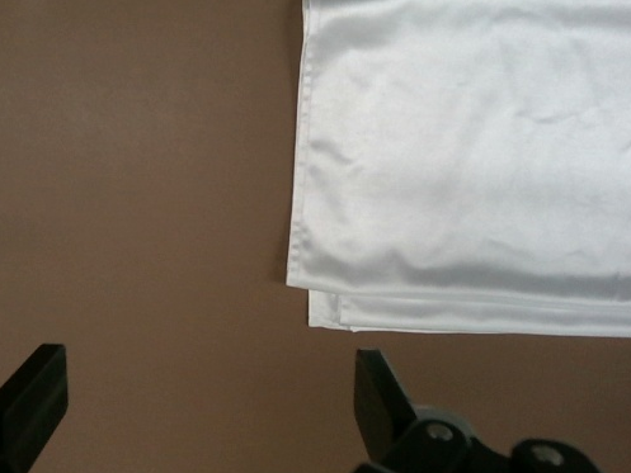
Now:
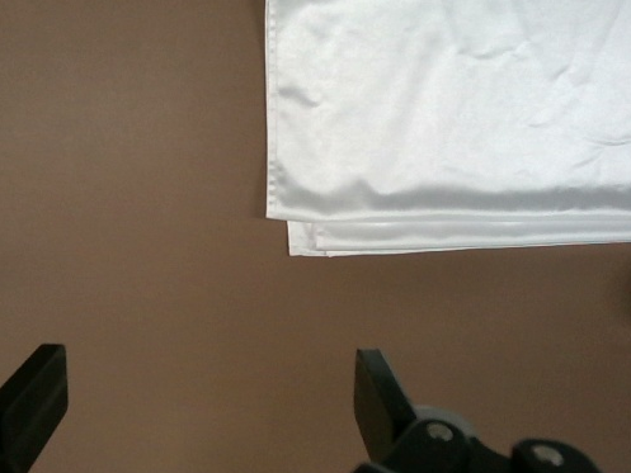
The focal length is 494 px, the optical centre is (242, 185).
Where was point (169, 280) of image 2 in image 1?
[172, 343]
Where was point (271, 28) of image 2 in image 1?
[306, 73]
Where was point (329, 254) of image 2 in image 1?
[353, 328]
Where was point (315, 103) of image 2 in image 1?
[350, 160]
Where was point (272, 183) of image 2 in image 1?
[295, 246]
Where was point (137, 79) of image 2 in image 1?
[152, 118]
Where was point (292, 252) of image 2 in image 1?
[312, 323]
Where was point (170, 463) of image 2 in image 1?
out of view
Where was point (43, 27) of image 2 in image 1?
[51, 52]
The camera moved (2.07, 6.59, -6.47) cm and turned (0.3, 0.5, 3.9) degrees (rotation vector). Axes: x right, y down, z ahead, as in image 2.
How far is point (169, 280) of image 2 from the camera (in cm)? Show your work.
Same point in image 1: (172, 343)
Lens distortion: small
Corrected for the turn = (172, 343) rotated by (-0.3, -0.5, -3.9) degrees = (179, 351)
Disparity in y = 351 - 280 = 71 px
Pixels from centre = 351 - 185 = 166 px
Depth = (focal length · move down - pixels from centre · move ahead) / disparity = (494 · 6.59 - 166 · (-6.47)) / 71 = (3255.46 - (-1074.02)) / 71 = 4329.48 / 71 = 61.0 cm
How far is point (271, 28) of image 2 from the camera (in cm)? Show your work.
Same point in image 1: (306, 73)
Lens distortion: small
Corrected for the turn = (306, 73) rotated by (-0.3, -0.5, -3.9) degrees = (294, 72)
Disparity in y = 72 - 28 = 44 px
Pixels from centre = 72 - 185 = -113 px
Depth = (focal length · move down - pixels from centre · move ahead) / disparity = (494 · 6.59 - (-113) · (-6.47)) / 44 = (3255.46 - 731.11) / 44 = 2524.35 / 44 = 57.4 cm
